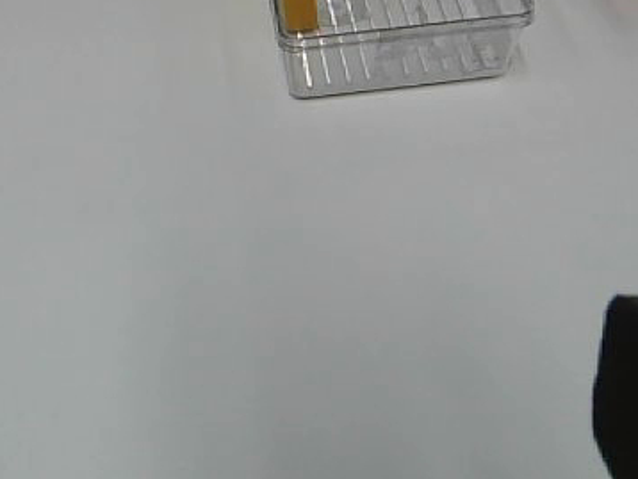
1. What distance is there between the spot at pixel (20,91) and the spot at pixel (380,40) in cm? Leave out the unit.
20.2
2. What distance is there between the spot at pixel (200,155) and the spot at pixel (416,130) in cm? Leave out the unit.
11.5
3. What distance is there between the spot at pixel (605,138) and the spot at pixel (346,469) in cm? Leave out the unit.
22.3
